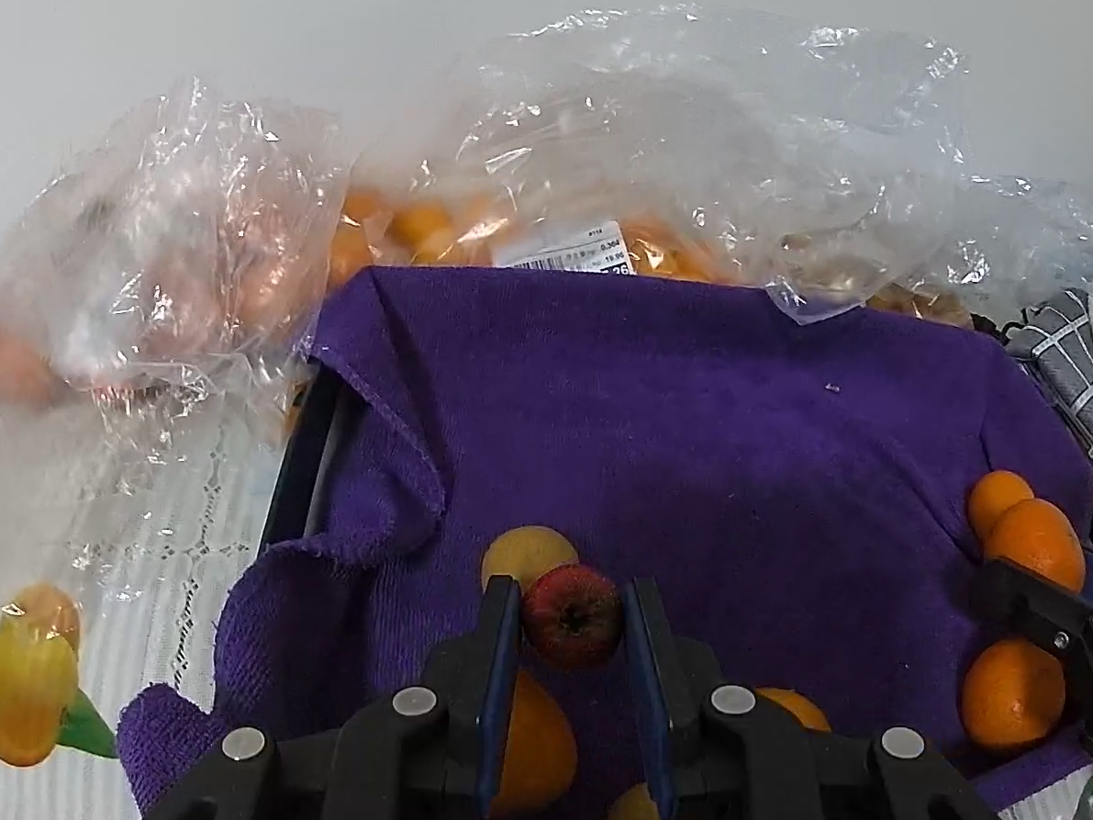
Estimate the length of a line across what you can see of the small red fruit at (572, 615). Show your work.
True span ≈ 2.3 cm
Opposite edges: (565, 563), (580, 668)
Apparent span = √((580 - 565)² + (668 - 563)²) = 106 px
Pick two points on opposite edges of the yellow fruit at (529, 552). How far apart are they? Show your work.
True span ≈ 2.4 cm
Opposite edges: (481, 581), (560, 534)
Apparent span = √((560 - 481)² + (581 - 534)²) = 92 px
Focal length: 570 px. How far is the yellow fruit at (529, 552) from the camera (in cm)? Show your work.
Distance = focal length × true span / apparent span = 570 × 2.4 / 92 = 14.9 cm
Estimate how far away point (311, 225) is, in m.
0.188
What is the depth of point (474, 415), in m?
0.199
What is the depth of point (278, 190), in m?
0.184
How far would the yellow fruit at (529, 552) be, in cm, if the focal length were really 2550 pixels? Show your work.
Distance = focal length × true span / apparent span = 2550 × 2.4 / 92 = 66.5 cm
